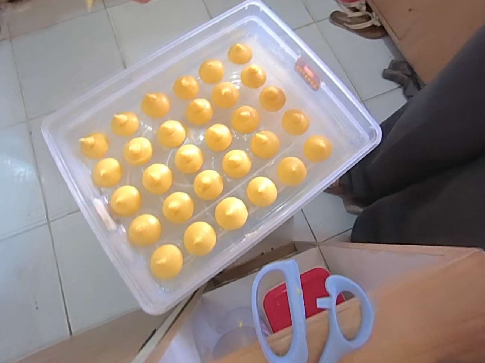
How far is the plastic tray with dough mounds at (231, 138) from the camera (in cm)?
39.4
